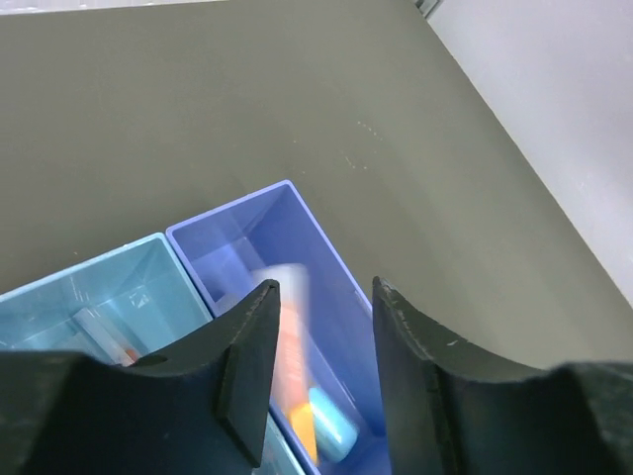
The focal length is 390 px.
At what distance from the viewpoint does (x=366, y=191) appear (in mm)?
333

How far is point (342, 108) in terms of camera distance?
0.358 metres

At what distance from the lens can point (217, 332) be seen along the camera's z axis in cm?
9.2

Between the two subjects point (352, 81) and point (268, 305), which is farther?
point (352, 81)

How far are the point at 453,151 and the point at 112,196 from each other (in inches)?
12.90

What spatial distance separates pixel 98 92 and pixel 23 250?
117 millimetres

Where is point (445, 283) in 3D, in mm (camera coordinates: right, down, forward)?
(107, 39, 334)

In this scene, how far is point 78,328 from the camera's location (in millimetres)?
198

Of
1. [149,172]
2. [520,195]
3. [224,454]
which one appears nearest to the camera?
[224,454]

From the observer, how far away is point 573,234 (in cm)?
45.6

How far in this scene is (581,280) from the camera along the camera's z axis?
42.8 cm

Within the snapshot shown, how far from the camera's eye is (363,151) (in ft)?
1.146

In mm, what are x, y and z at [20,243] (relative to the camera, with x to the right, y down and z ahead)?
(-163, 3, 206)

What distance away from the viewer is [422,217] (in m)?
0.352

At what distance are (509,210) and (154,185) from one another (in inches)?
13.96

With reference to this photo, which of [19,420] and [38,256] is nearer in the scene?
[19,420]

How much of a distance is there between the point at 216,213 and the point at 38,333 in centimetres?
10.6

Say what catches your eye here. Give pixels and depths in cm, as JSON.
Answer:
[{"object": "purple bin", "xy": [307, 214], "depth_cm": 21.0}]
